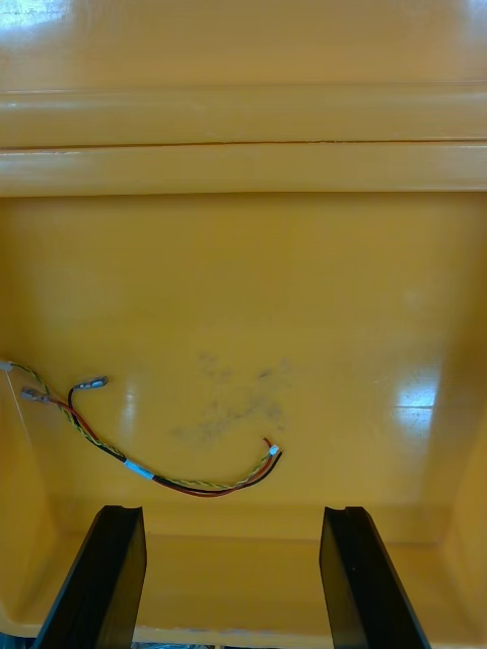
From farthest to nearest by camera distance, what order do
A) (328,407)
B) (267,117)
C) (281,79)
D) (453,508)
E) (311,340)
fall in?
(453,508) > (328,407) > (311,340) > (281,79) > (267,117)

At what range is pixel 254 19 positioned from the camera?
0.162m

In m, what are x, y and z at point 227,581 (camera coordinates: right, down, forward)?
(-0.005, 0.186, 0.286)

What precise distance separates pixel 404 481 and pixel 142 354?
19.9 centimetres

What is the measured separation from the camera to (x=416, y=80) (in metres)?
0.170

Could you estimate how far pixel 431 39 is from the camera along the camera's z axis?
0.535 ft

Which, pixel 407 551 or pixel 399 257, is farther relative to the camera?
pixel 407 551

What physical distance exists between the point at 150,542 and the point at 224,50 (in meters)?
0.325

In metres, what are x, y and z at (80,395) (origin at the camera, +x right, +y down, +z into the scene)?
(-0.098, 0.046, 0.254)

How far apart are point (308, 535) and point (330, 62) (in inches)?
12.08

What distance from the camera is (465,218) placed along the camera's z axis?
19.5 cm

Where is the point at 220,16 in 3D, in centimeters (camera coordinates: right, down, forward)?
(-0.6, -12.6, 16.2)

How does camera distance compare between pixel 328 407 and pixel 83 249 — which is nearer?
pixel 83 249

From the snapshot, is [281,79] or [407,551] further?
[407,551]

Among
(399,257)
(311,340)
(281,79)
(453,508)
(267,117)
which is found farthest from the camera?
(453,508)

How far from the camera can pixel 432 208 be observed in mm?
193

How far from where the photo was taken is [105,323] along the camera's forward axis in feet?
0.753

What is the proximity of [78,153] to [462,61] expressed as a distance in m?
0.161

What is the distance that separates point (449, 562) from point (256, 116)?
326mm

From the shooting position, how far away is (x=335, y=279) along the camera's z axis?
0.212m

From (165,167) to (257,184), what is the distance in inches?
1.18

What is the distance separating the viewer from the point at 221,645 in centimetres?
26.7

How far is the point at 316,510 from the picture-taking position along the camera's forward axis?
0.292 metres
